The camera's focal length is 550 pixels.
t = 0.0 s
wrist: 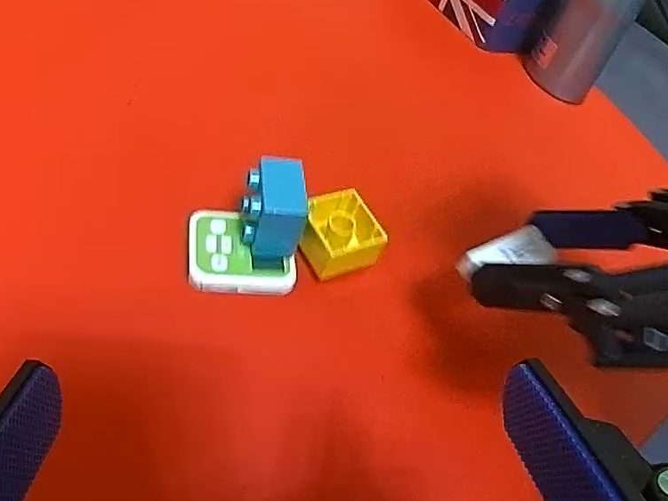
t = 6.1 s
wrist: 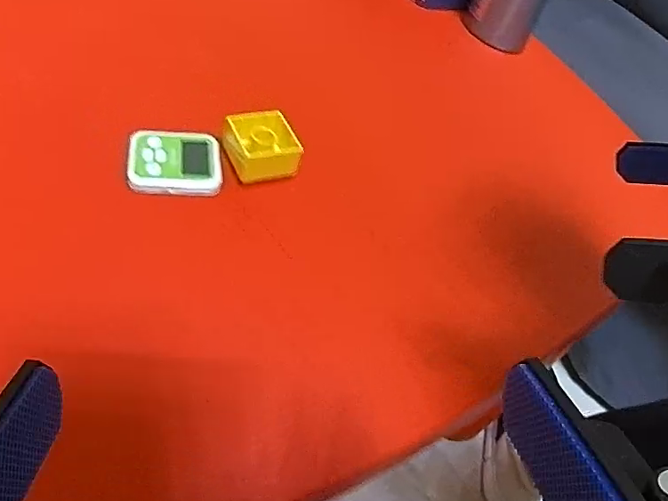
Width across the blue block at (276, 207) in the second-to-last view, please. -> 2.8 cm
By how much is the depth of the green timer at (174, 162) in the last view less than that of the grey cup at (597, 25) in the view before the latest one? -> 10.0 cm
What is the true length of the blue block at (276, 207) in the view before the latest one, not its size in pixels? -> 4.9 cm
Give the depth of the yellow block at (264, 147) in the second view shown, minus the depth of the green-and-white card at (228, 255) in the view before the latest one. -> 4.4 cm
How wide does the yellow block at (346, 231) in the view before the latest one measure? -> 3.8 cm
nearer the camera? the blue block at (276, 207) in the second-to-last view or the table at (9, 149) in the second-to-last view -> the blue block
